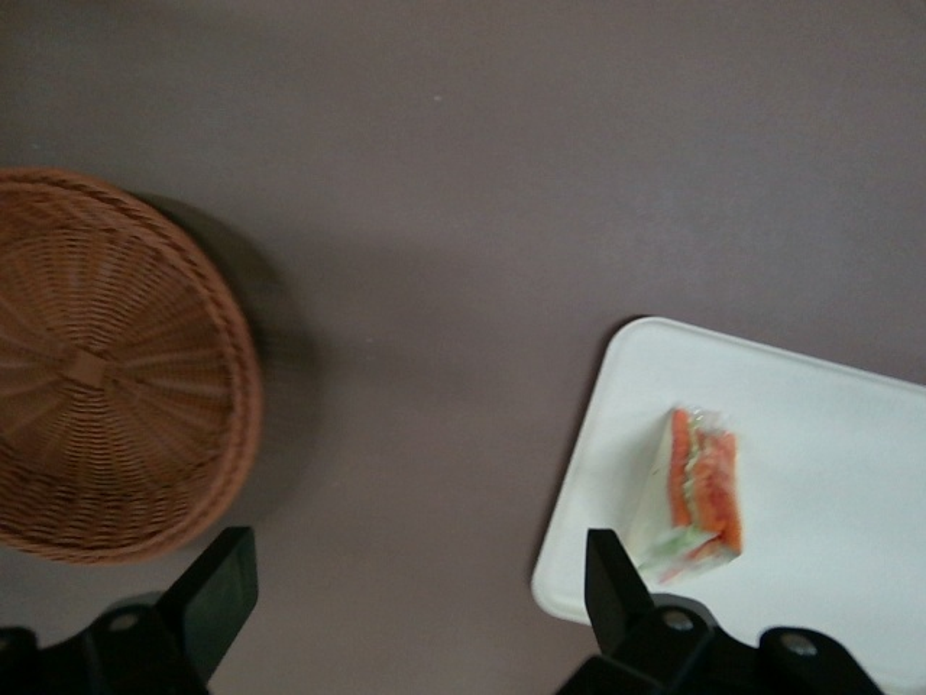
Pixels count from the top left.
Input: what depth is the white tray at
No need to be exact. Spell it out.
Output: seventeen inches
